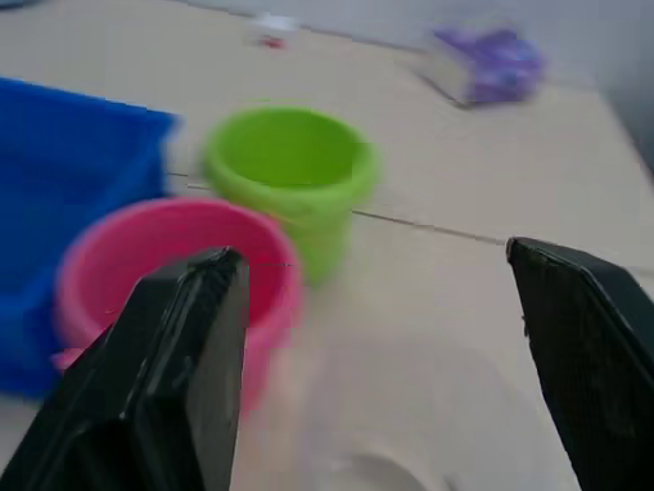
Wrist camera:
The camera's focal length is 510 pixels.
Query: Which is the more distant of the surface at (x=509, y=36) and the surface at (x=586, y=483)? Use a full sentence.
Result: Out of the surface at (x=509, y=36) and the surface at (x=586, y=483), the one further from the camera is the surface at (x=509, y=36).
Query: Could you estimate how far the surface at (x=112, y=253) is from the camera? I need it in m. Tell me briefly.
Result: The surface at (x=112, y=253) is at a depth of 0.243 m.
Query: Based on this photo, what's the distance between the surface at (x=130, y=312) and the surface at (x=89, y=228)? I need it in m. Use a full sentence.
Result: A straight line from the surface at (x=130, y=312) to the surface at (x=89, y=228) would be 0.212 m long.
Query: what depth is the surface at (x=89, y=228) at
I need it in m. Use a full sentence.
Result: The image puts the surface at (x=89, y=228) at a depth of 0.258 m.
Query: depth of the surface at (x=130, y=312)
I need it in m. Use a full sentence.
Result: In this image, the depth of the surface at (x=130, y=312) is roughly 0.068 m.
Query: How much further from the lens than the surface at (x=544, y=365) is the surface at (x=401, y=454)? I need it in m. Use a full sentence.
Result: Depth-wise, the surface at (x=401, y=454) exceeds the surface at (x=544, y=365) by 0.173 m.
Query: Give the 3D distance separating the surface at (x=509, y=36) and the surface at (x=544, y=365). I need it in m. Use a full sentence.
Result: The estimated distance from the surface at (x=544, y=365) to the surface at (x=509, y=36) is 0.617 m.
